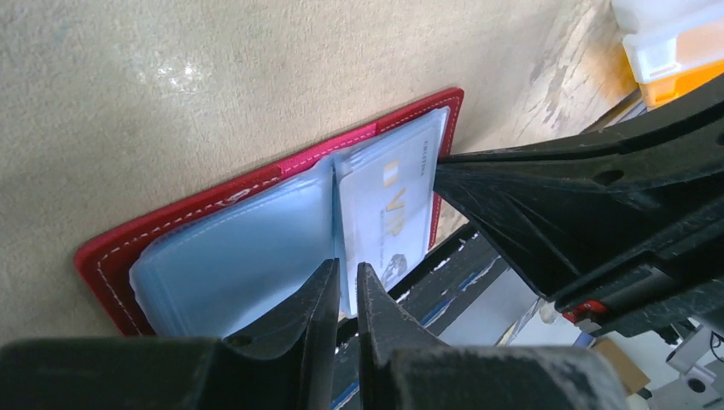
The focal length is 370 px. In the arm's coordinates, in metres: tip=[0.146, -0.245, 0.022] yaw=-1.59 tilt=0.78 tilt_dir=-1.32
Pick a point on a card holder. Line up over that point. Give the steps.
Card holder: at (104, 260)
Going straight down, the gripper lands at: (330, 254)
Error right in the image ≈ -0.070 m
Error up in the image ≈ 0.042 m
Image right, in the arm's axes = (cos(yaw), sin(yaw)) = (cos(-1.59), sin(-1.59)) = (-0.019, -1.000)
Image up, in the arm's axes = (-sin(yaw), cos(yaw)) = (1.000, -0.019)
Move = error right × image right + error up × image up = -0.070 × (-0.019, -1.000) + 0.042 × (1.000, -0.019) = (0.043, 0.069) m
Target = tip + move = (0.146, -0.245) + (0.043, 0.069) = (0.189, -0.176) m
Length of the move = √(0.043² + 0.069²) = 0.081 m
Already lined up (within 0.02 m)? 0.081 ≥ 0.02, so no
